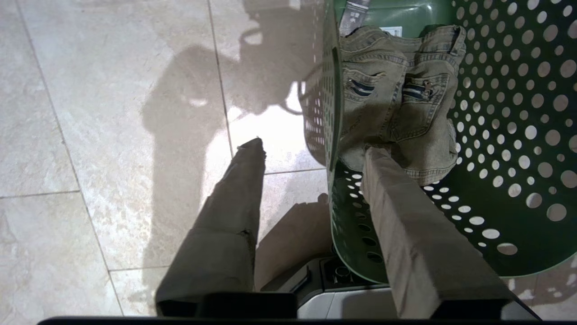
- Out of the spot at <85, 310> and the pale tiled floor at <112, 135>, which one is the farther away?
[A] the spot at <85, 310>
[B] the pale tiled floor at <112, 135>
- A
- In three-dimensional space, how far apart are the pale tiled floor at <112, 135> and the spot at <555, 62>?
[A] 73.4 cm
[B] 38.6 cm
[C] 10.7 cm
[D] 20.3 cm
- A
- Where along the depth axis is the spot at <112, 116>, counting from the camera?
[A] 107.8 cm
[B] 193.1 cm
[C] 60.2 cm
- C
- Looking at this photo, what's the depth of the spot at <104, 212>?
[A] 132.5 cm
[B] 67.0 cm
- B
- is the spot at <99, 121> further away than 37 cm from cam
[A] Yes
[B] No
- A
